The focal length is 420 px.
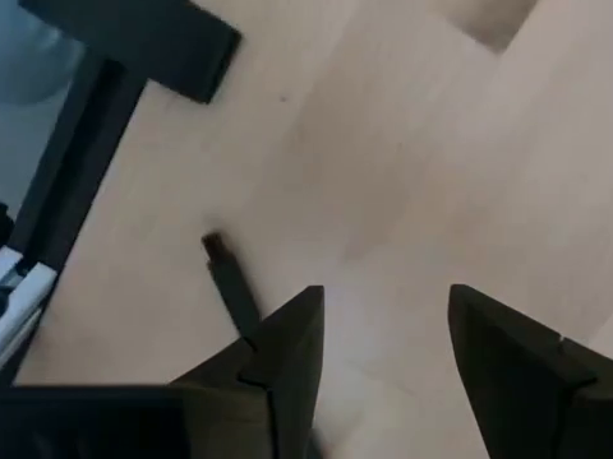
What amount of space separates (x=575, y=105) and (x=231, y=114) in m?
0.115

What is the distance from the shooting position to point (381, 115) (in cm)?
13.6

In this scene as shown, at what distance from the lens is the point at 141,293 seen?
15.9 cm

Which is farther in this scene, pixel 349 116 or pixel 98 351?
pixel 98 351

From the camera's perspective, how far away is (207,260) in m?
0.153

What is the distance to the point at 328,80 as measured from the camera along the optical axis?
0.438 feet

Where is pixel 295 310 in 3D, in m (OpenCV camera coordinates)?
(-0.002, 0.017, 0.088)

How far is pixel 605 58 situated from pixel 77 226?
0.188m

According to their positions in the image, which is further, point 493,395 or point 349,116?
point 349,116

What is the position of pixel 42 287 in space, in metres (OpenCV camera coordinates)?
(-0.094, 0.021, 0.156)

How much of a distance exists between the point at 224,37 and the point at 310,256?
0.253 ft

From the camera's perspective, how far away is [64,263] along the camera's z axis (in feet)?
0.513

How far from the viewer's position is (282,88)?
0.135 metres

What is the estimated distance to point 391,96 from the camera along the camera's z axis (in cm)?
13.4

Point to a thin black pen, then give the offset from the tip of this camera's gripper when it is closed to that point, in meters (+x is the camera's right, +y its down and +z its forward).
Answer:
(233, 283), offset (-0.047, 0.000, 0.043)

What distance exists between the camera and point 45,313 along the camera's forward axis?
6.42 inches

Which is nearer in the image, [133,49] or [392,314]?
[133,49]
